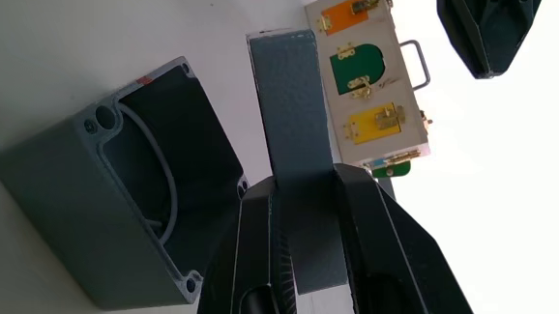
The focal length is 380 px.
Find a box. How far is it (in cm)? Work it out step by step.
Position in the image: (126, 211)
Edges: (86, 107), (189, 303)
Size in the image = sqrt((189 - 86)^2 + (303 - 107)^2) = 221 px
Real size ≈ 6.6 cm
Distance from the camera = focal length * real size / size in the image = 380 * 6.6 / 221 = 11.3 cm
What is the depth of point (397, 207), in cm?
7.3
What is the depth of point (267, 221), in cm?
7.8
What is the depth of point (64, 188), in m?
0.108
